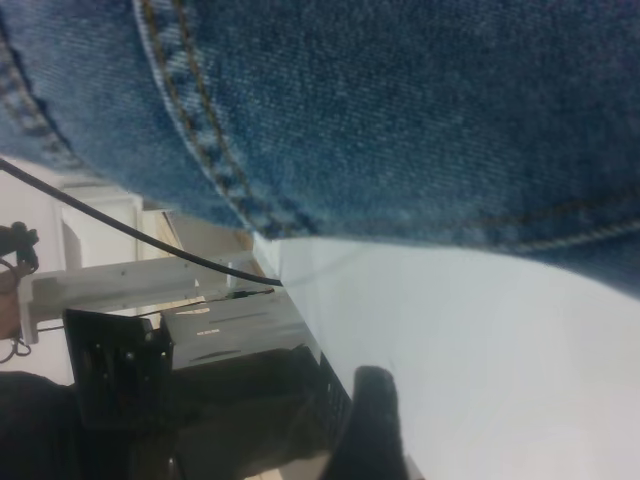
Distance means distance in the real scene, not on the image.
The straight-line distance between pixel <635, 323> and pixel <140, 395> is 39.9 inches.
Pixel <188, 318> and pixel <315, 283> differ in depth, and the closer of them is pixel <315, 283>.
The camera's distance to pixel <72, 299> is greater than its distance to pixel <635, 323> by 48.4 inches.
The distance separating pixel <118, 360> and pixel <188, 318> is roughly 6.3 inches.
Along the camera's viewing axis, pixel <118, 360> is 43.6 inches out.
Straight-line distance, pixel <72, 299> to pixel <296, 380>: 22.4 inches.
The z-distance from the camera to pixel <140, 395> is 42.6 inches.
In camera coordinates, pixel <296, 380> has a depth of 48.9 inches.
